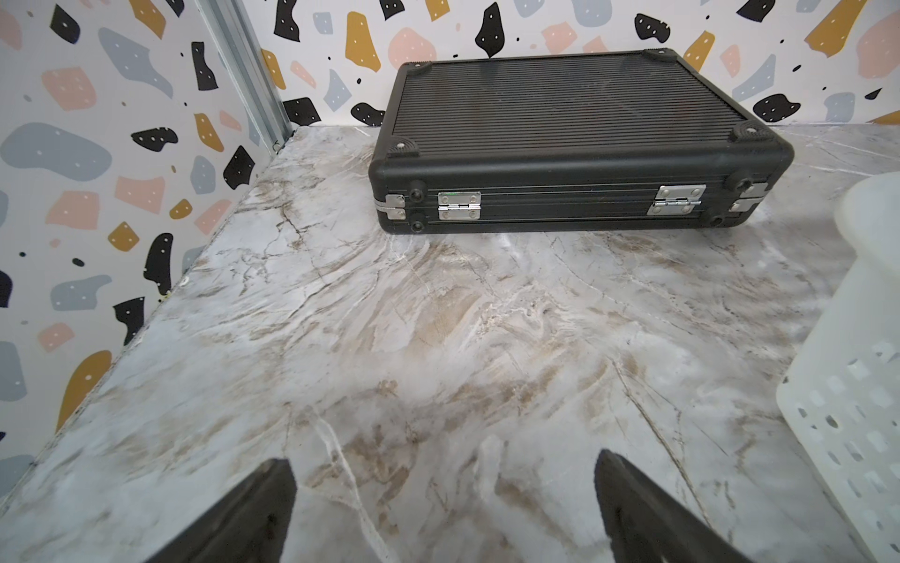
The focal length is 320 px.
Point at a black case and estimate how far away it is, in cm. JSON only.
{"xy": [559, 121], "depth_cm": 25.1}
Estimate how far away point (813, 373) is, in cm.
14.8
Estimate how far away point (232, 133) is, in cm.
37.7
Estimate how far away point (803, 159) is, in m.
0.300
